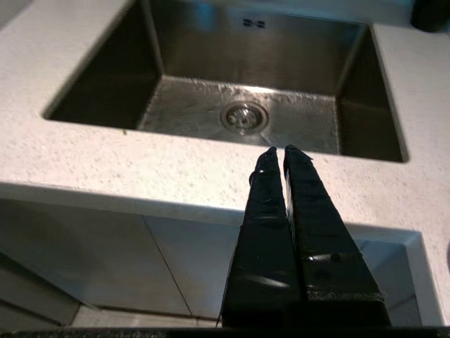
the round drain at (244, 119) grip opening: 11.0cm.
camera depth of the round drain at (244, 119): 71.4cm.
